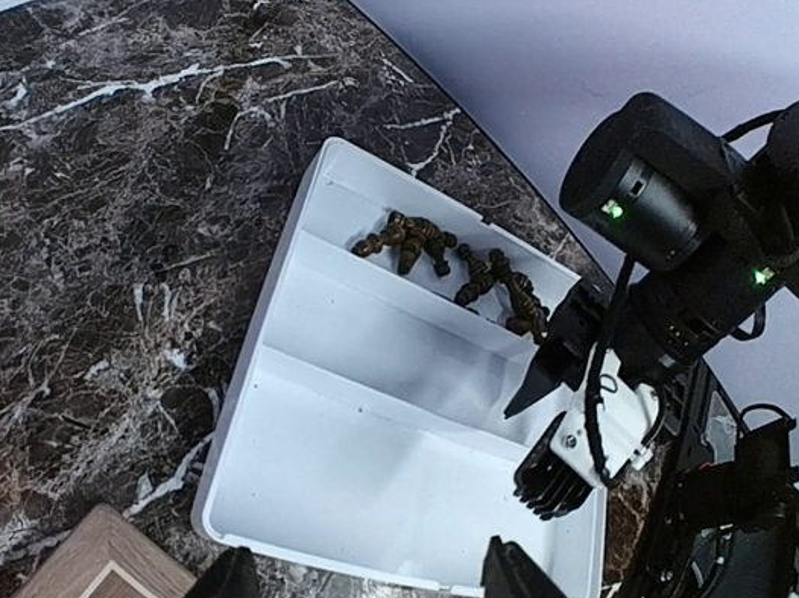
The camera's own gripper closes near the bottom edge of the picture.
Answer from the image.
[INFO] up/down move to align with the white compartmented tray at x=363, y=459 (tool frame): 128 millimeters down.
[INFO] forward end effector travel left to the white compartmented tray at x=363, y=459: 177 millimeters.
